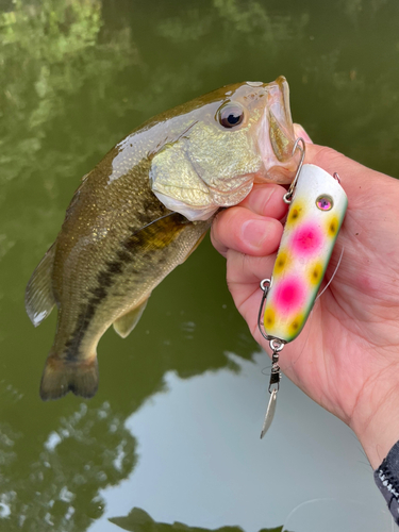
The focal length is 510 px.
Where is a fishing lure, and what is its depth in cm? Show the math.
Pixel: (300, 262)
Opposite edges: (262, 436), (321, 168)
Apparent span = sqrt((321 - 262)^2 + (436 - 168)^2) = 274 px
Actual span: about 13.5 cm
Distance from the camera = focal length * actual span / apparent span = 510 * 13.5 / 274 = 25.1 cm
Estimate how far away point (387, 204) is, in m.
0.267
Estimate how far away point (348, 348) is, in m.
0.300
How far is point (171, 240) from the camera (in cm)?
31.1
